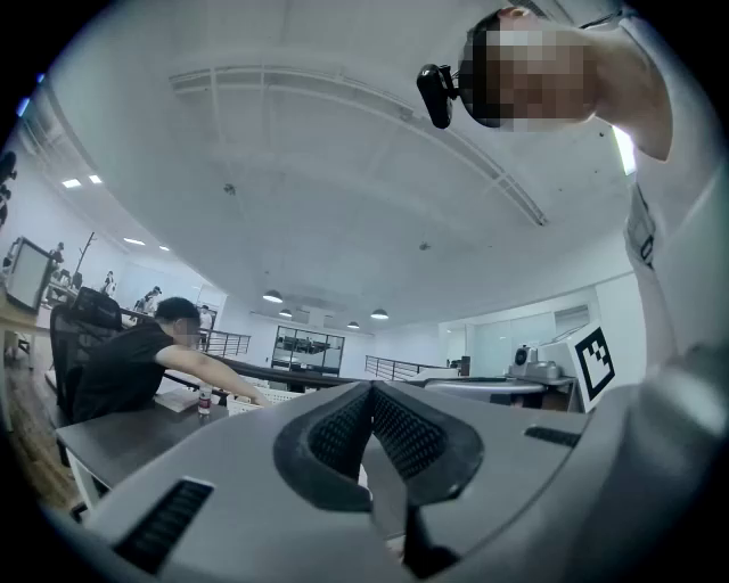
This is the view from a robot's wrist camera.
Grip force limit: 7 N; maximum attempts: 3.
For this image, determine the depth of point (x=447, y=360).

13.8 ft

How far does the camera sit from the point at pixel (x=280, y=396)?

2.4 ft

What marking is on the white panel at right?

A black and white square marker

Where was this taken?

It was taken in a bright indoor workspace with white walls and a high ceiling.

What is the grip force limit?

The grip force limit is 7 N.

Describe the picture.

A fisheye view past a gripper shows a person in a dark shirt reaching across a desk, with another person with a blurred face close to the camera at the top right.

